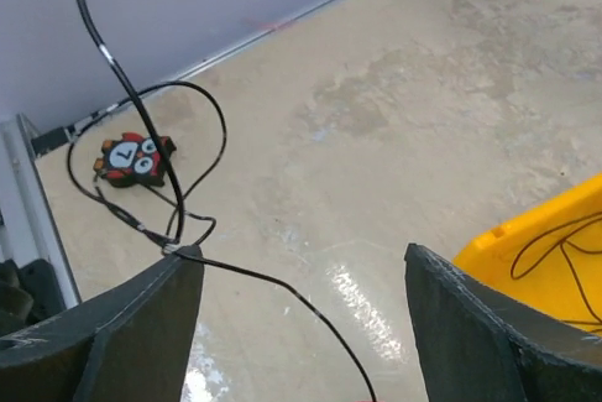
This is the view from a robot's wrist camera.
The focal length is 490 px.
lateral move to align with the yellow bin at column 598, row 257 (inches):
9 right
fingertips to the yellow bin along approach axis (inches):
5
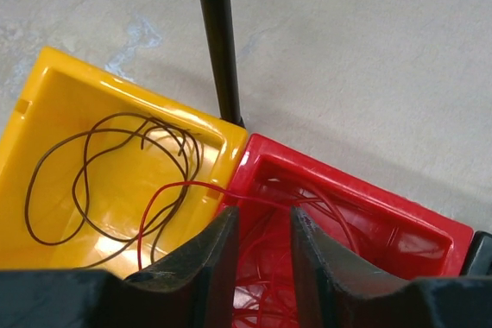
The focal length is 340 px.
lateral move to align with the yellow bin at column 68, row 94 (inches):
4 left
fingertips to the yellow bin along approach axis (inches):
3
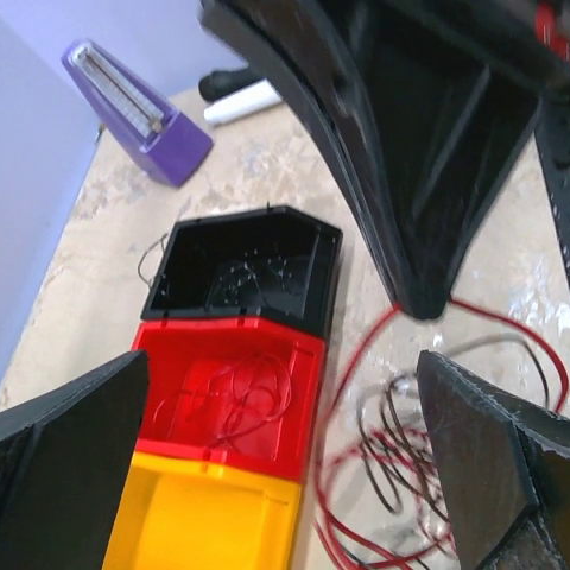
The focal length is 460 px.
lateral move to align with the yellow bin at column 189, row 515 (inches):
4 left
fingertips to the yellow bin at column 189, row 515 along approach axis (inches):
2
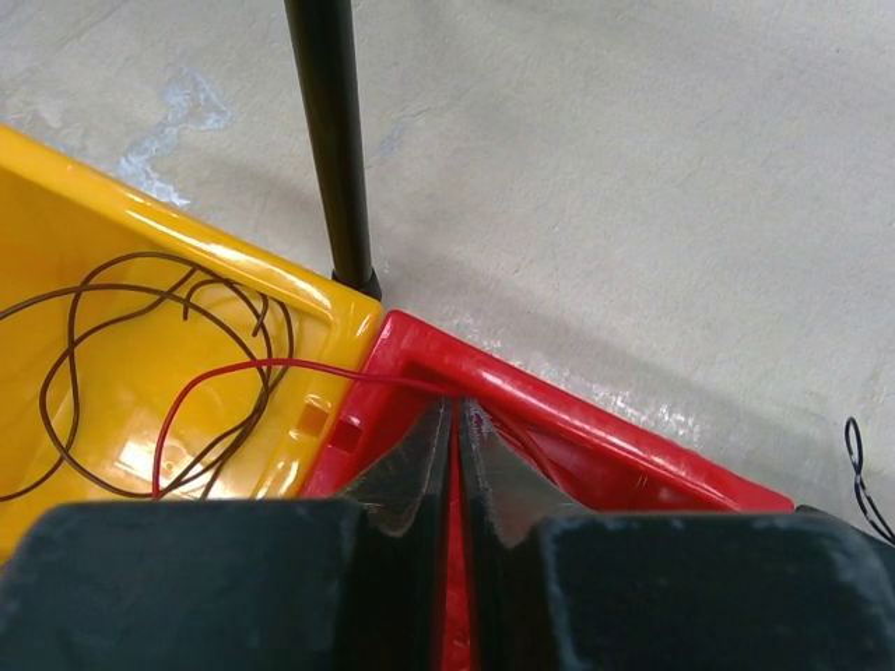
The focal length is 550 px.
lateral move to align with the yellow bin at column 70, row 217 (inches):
4 left
